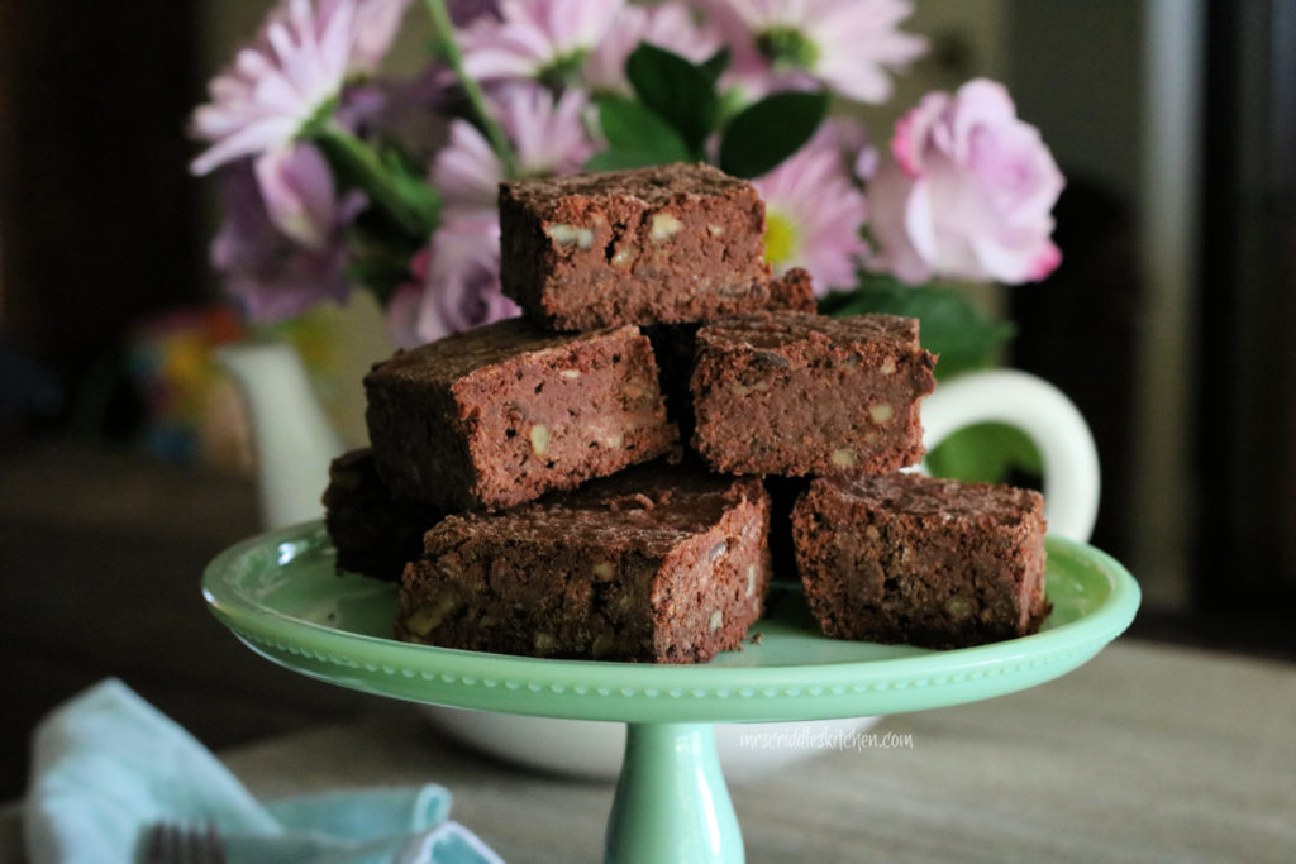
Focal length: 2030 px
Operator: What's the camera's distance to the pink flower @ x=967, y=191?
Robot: 57.3 cm.
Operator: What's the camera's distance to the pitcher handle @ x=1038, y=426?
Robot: 59.2 cm.
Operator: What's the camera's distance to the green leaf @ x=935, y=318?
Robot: 60.2 cm.
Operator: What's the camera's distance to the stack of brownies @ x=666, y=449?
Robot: 53.7 cm.
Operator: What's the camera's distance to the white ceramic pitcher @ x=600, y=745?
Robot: 57.5 cm.
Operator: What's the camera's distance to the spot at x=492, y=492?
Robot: 51.1 cm.
